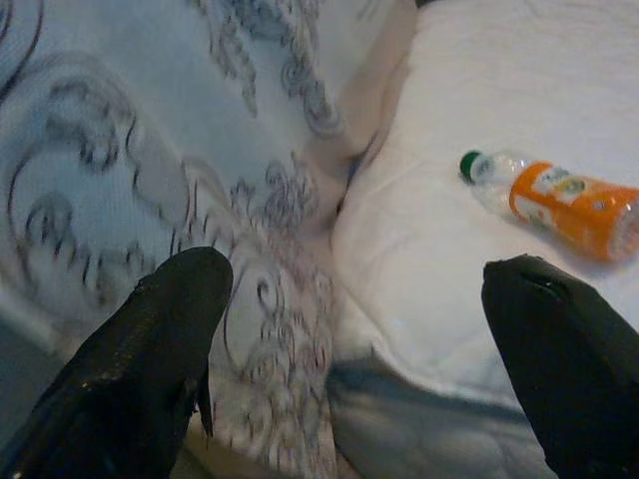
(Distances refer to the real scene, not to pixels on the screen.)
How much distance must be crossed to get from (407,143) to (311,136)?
185 mm

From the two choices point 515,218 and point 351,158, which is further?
point 351,158

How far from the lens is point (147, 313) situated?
0.07m

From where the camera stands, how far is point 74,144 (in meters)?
0.18

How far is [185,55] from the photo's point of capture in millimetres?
251

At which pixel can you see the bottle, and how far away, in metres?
[558,204], 0.339 metres

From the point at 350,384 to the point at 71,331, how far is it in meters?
0.25

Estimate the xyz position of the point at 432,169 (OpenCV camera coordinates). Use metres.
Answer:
(0.132, -0.089, 0.495)

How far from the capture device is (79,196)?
0.18 meters

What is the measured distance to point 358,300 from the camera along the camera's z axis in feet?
1.22

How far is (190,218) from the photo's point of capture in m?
0.22

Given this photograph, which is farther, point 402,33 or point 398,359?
point 402,33

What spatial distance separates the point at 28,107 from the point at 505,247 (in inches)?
13.99

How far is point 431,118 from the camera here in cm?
59.9

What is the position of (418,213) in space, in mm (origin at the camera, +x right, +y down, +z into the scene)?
(101, -32, 435)

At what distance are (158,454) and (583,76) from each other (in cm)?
74.1

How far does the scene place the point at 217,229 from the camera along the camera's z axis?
0.24 meters

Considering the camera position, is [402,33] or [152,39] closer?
[152,39]
